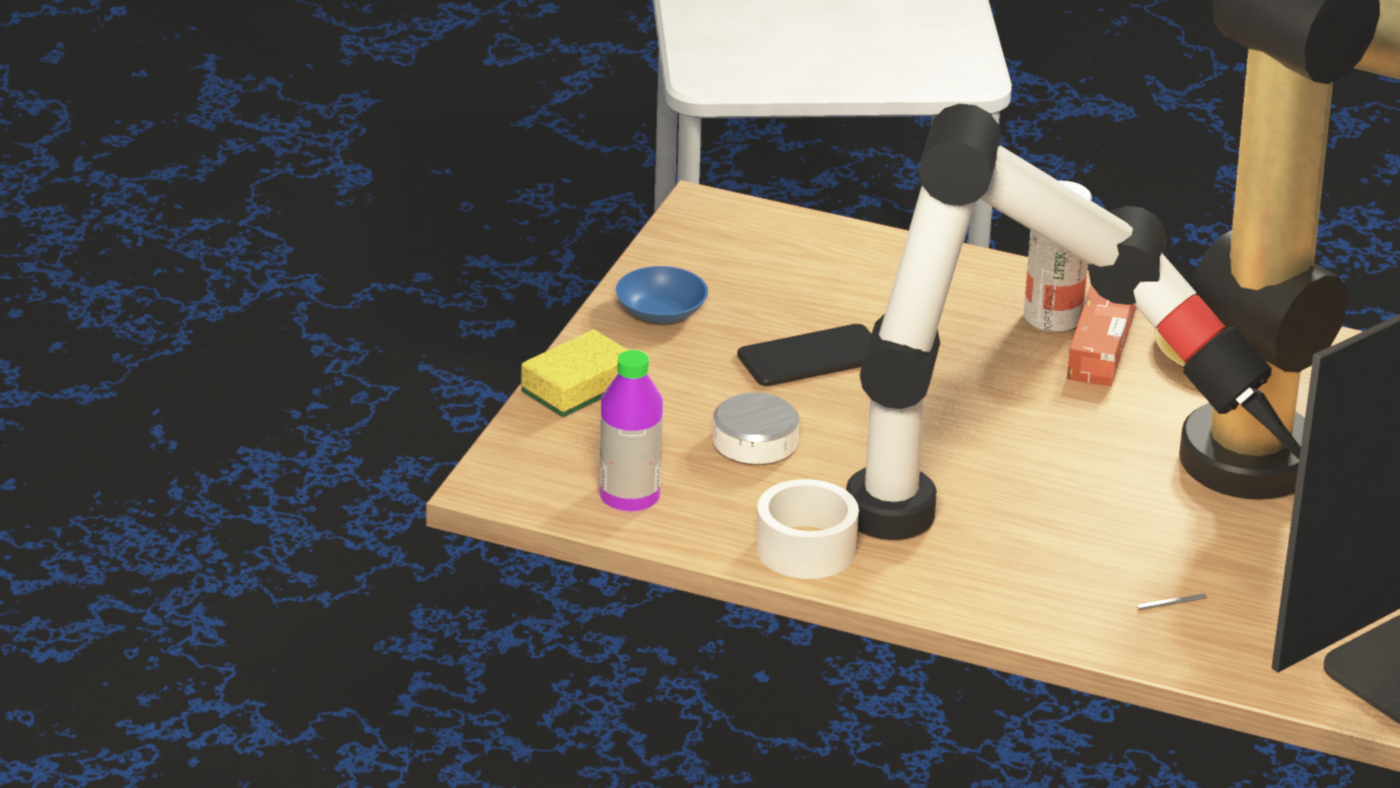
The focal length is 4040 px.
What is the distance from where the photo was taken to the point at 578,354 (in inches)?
159.89

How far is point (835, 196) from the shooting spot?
18.991 ft

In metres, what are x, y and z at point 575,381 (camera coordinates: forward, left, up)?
(4.020, 0.124, 0.012)

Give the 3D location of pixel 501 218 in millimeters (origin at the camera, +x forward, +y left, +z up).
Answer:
(5711, 280, 248)

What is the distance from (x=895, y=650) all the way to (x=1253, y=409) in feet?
3.956

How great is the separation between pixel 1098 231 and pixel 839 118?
224.0 cm

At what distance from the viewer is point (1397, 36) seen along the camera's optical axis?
3774 millimetres

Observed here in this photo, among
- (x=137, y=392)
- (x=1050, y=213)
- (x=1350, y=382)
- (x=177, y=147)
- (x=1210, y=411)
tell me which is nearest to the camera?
(x=1350, y=382)

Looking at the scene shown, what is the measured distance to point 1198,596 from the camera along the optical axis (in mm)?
3800

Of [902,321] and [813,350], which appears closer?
[902,321]

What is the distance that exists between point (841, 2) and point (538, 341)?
0.616m

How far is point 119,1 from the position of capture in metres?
6.217

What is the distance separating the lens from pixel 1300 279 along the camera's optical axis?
12.563 feet

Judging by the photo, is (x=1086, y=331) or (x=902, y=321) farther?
(x=1086, y=331)

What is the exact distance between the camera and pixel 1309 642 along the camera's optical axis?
11.567 feet

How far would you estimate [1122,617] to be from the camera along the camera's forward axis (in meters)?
3.776

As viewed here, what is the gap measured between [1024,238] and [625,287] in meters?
1.603

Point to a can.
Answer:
[755, 428]

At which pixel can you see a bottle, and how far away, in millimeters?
(631, 436), 3848 millimeters
